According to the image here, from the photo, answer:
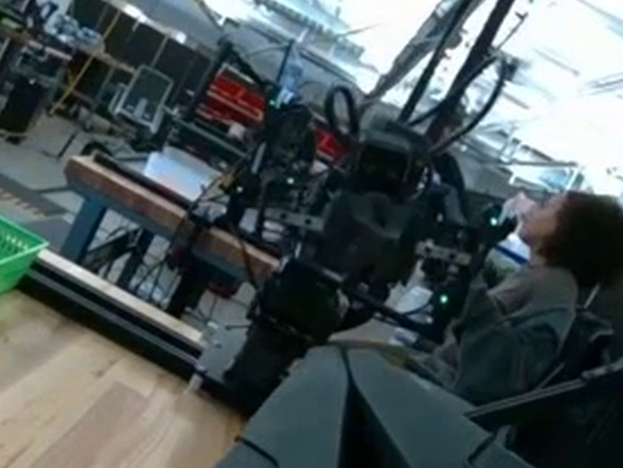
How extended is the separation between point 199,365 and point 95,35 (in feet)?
15.790

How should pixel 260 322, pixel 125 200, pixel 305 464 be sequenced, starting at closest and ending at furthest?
pixel 305 464 → pixel 260 322 → pixel 125 200

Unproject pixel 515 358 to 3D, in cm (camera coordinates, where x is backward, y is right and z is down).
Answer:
(-201.7, 55.8, 34.2)

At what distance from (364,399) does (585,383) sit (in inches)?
28.71

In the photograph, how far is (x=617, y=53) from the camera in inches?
183.93

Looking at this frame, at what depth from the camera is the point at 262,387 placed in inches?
29.59

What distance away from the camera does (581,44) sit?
4.698m

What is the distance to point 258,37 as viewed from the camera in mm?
5082

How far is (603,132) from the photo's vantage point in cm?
493.2

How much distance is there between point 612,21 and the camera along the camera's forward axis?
4.550 m

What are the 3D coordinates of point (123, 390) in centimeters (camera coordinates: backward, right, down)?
(-65.0, -17.1, 14.1)

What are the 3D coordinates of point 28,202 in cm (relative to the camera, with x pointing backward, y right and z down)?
(-428.0, -168.2, -18.5)

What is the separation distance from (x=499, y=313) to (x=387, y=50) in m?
3.251

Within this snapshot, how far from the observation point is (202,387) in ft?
2.443

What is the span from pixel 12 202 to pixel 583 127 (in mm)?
3663

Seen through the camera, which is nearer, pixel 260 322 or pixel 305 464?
pixel 305 464

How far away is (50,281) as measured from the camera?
767 millimetres

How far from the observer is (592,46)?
4.691 metres

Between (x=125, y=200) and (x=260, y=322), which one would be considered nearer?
(x=260, y=322)

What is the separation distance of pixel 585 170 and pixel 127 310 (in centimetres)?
462.9

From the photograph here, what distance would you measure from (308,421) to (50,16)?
5.553 m

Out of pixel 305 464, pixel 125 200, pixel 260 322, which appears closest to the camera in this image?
pixel 305 464
